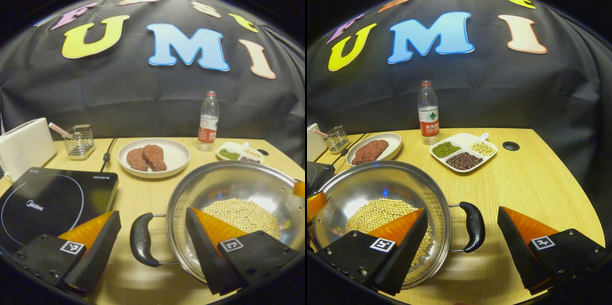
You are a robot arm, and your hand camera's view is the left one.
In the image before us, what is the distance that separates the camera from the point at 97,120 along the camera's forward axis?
0.558 metres

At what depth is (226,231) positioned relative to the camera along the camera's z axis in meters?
0.084

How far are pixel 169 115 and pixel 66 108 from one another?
0.479m

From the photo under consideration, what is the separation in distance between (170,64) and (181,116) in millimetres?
268

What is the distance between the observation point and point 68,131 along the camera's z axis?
1.371 ft

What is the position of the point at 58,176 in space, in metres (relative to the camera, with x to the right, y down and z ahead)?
(-0.219, 0.063, 0.255)

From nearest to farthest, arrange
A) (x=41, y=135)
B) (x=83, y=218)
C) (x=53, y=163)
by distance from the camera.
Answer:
(x=83, y=218)
(x=41, y=135)
(x=53, y=163)

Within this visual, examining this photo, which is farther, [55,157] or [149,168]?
[55,157]

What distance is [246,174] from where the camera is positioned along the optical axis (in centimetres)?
24.3

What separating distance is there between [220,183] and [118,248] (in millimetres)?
238

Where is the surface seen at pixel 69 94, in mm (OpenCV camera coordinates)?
(-377, -302, 480)

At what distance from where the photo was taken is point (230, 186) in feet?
0.818

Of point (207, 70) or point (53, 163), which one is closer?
point (53, 163)

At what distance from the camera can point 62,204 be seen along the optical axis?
0.604 feet

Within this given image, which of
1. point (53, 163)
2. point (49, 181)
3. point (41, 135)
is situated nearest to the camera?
point (49, 181)

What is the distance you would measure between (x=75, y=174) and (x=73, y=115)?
1.380 feet

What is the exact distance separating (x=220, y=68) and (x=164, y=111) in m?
0.368

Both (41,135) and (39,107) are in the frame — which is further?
(39,107)

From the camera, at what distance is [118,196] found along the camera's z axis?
28.6 cm

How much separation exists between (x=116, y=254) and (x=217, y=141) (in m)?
0.587

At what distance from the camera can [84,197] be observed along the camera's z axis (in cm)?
20.9

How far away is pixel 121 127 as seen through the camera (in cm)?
57.9

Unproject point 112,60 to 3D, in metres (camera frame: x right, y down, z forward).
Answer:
(-0.165, -0.442, 0.429)
